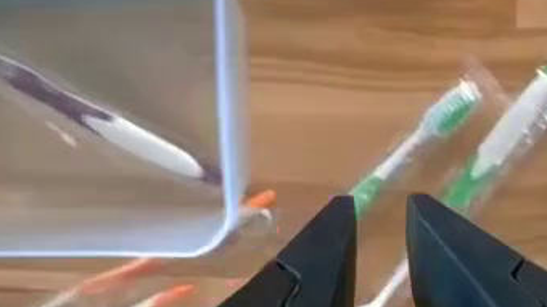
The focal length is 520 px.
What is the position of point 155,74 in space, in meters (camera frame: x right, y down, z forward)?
(-0.060, -0.041, 0.275)

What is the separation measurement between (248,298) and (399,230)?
0.680ft

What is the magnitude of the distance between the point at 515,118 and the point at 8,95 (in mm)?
239

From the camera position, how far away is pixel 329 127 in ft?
0.861

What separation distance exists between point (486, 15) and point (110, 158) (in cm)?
20.6

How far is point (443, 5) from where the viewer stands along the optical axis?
24.5cm

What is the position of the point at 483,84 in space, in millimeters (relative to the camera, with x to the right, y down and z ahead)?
(104, -34, 244)

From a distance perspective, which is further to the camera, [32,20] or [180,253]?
[32,20]

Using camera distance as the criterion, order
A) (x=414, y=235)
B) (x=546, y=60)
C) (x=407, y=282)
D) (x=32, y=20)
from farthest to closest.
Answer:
(x=32, y=20) → (x=407, y=282) → (x=546, y=60) → (x=414, y=235)

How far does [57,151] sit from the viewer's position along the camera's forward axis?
0.291 m

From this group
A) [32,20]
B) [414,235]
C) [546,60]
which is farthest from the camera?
[32,20]

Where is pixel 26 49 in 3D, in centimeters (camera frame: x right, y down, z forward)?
(-12.9, -5.6, 28.8)

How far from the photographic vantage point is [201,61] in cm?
26.9

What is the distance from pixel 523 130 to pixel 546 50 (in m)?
0.041

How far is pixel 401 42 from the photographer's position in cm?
25.1

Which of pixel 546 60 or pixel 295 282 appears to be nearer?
pixel 295 282

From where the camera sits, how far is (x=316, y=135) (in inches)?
10.40

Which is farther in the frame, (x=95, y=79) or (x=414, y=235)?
(x=95, y=79)

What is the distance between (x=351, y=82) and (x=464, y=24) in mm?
62

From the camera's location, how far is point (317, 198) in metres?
0.267

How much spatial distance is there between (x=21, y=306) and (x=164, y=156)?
0.123 meters

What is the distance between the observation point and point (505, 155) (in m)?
0.245

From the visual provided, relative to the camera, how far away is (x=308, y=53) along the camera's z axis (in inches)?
10.26
